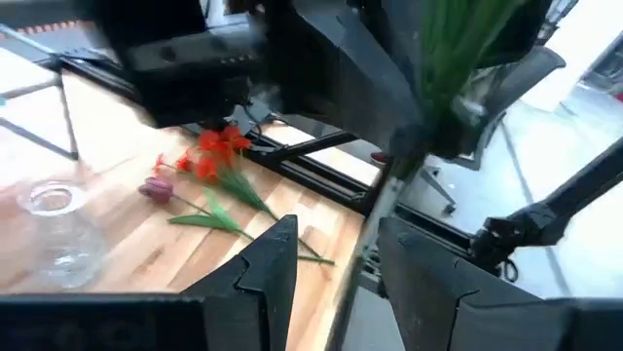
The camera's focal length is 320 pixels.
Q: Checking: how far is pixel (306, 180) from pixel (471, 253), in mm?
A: about 360 millimeters
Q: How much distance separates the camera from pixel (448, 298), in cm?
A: about 6.2 centimeters
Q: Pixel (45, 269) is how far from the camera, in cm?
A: about 36.9 centimeters
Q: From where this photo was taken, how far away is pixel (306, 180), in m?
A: about 0.643 meters
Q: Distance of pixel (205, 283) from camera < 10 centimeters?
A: yes
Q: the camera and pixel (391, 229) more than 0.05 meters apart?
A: yes
